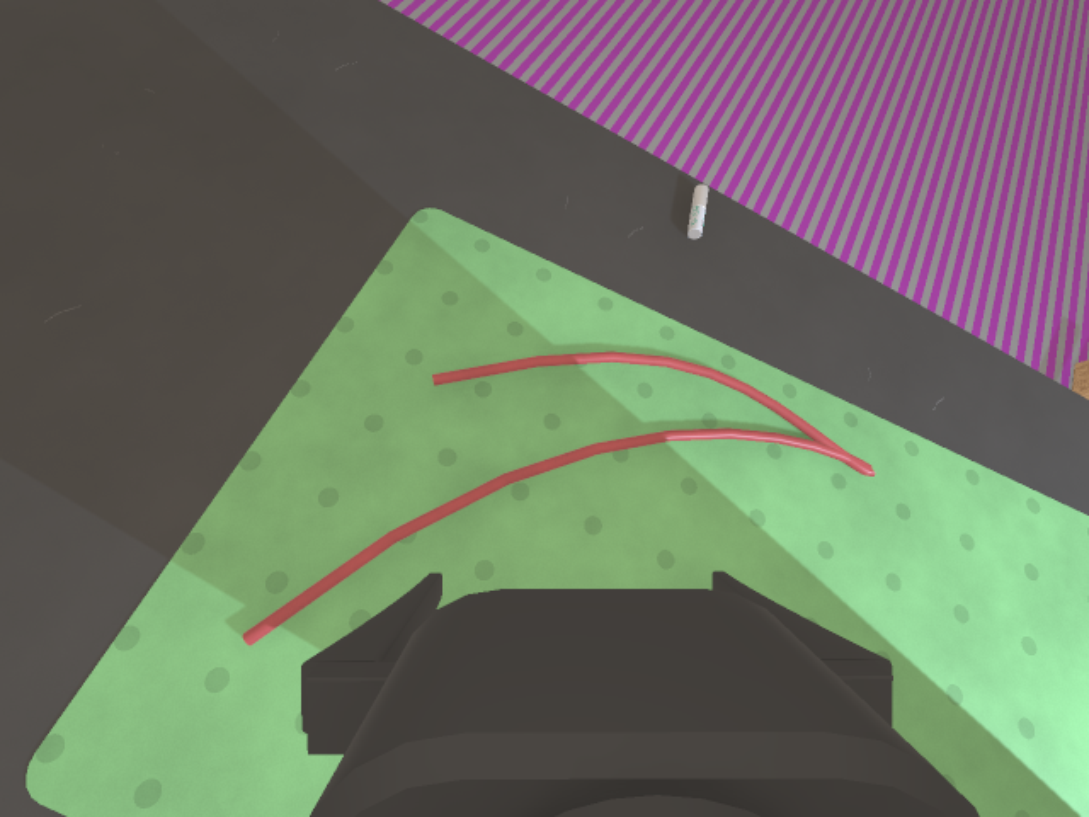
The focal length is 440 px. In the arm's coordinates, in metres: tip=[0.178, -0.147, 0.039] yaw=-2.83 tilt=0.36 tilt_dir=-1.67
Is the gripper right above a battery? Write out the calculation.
Battery: at (698, 211)
Where the gripper would land: (538, 570)
Error right in the image ~ 0.117 m
Error up in the image ~ 0.250 m
Image right, in the arm's axes = (cos(yaw), sin(yaw)) = (cos(-2.83), sin(-2.83)) = (-0.952, -0.307)
Image up, in the arm's axes = (-sin(yaw), cos(yaw)) = (0.307, -0.952)
Move = error right * image right + error up * image up = 0.117 * (-0.952, -0.307) + 0.250 * (0.307, -0.952) = (-0.035, -0.274) m
New position = tip + move = (0.178, -0.147) + (-0.035, -0.274) = (0.143, -0.421) m
Distance to move = sqrt((-0.035)**2 + (-0.274)**2) = 0.276 m
Lined up (within 0.02 m)? 0.276 >= 0.02, so no
